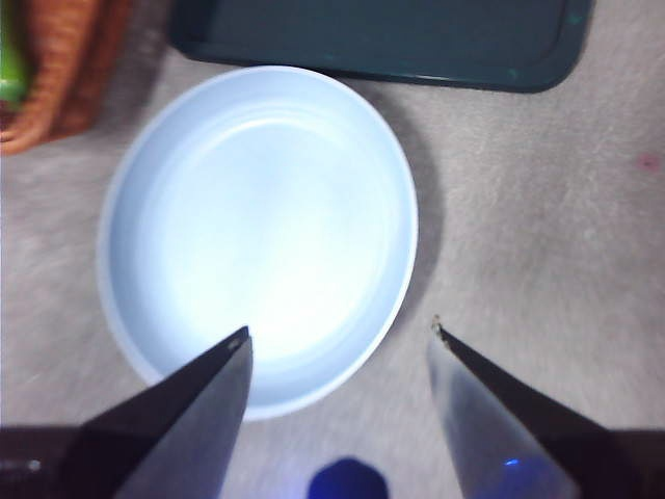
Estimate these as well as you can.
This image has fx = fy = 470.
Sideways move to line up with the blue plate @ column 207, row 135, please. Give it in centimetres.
9.1 cm left, more or less.
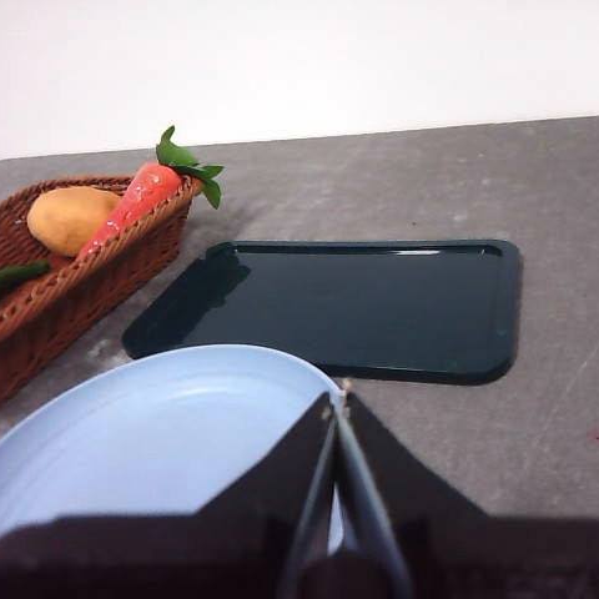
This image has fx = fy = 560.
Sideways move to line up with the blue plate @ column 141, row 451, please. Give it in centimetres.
10.4 cm left, more or less.
